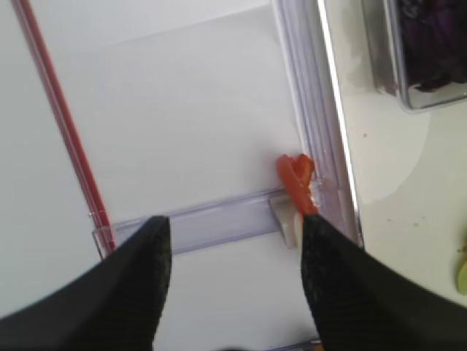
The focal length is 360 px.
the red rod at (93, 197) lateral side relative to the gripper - Left
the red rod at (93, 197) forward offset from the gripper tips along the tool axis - 13.4 cm
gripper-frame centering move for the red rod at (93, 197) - Left: 10.4 cm and down: 5.3 cm
